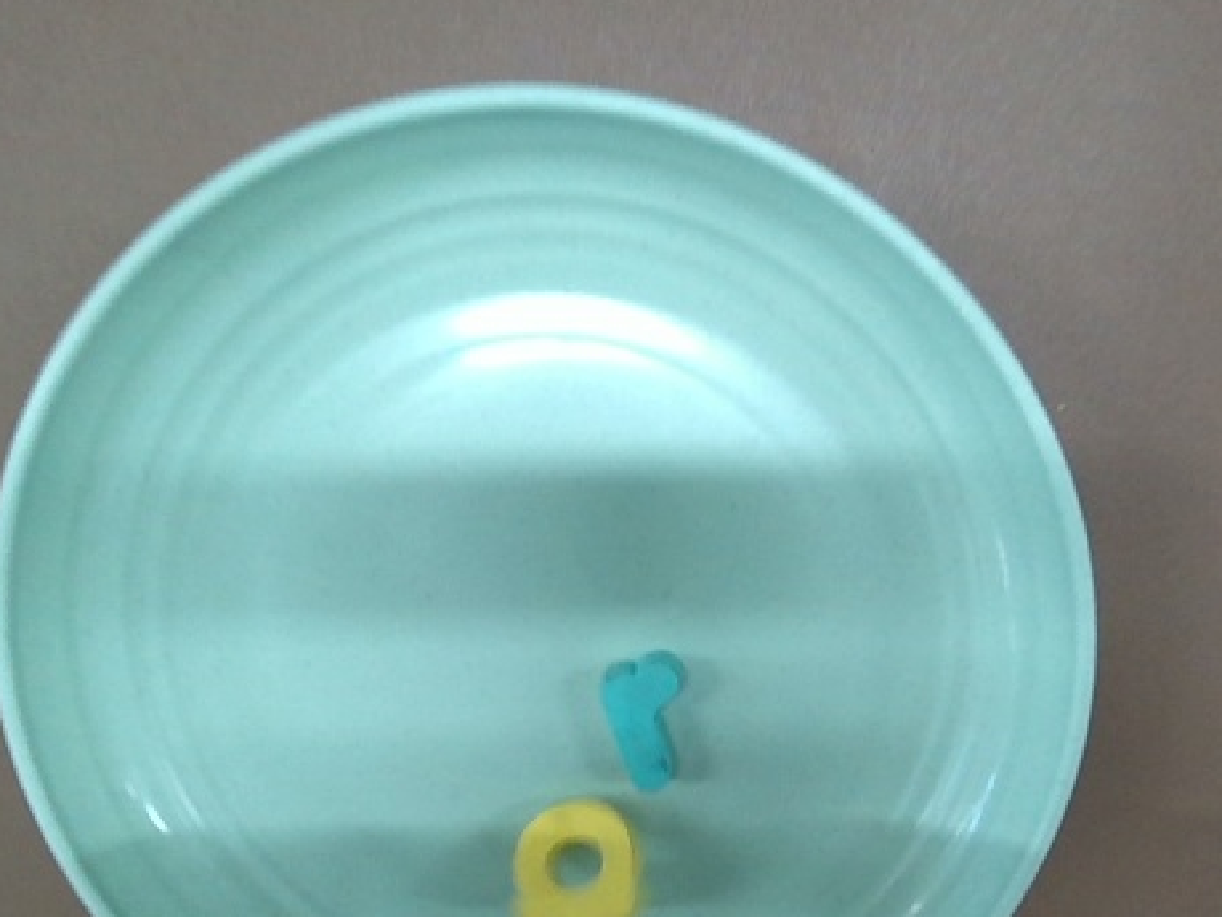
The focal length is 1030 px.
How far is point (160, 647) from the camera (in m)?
0.20
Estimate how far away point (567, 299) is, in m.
0.19
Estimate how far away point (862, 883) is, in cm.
20.7
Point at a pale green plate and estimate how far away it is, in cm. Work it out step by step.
Position in the image: (463, 469)
Endpoints: (29, 395), (1056, 831)
Size in the image = √((1056 − 29)² + (831 − 395)²) = 1116 px
Real size ≈ 19.6 cm
Depth = focal length × real size ÷ size in the image = 1030 × 19.6 ÷ 1116 = 18.1 cm
